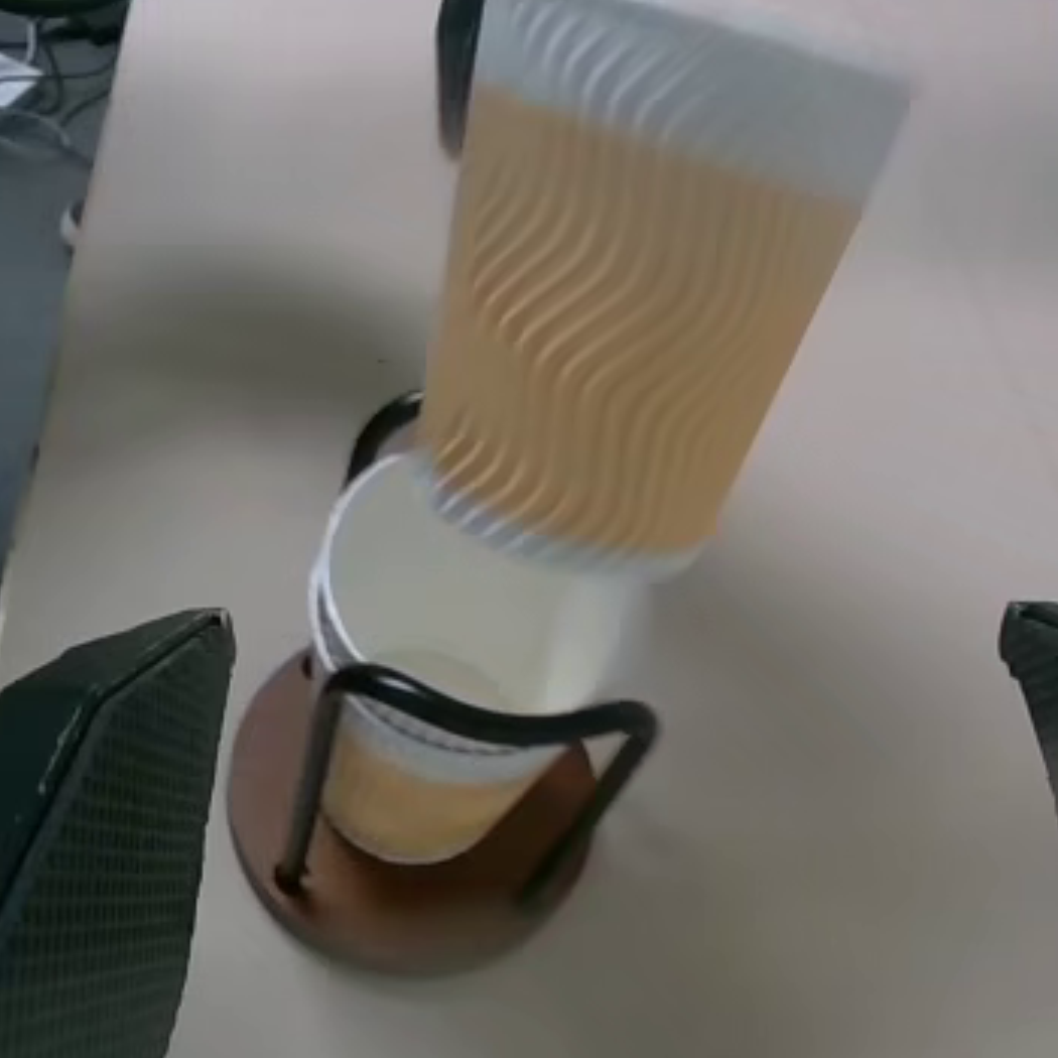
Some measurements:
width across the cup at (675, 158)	5.6 cm.
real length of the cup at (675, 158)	8.9 cm.
